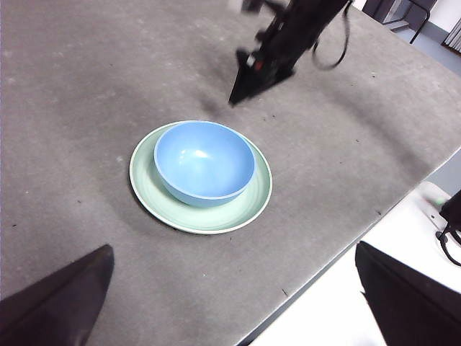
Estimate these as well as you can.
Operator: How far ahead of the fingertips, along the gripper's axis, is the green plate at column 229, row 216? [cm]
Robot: 29.3 cm
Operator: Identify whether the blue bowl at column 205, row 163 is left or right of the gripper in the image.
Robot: left
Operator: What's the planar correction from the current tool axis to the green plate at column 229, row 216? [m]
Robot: 0.010 m to the left; 0.141 m down
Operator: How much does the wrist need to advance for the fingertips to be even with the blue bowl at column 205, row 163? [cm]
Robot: 35.7 cm
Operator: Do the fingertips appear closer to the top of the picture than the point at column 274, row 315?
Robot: yes
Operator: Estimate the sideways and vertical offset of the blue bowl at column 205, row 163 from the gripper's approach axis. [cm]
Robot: 4.7 cm to the left; 8.7 cm down
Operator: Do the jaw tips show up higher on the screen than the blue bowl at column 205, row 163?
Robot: no
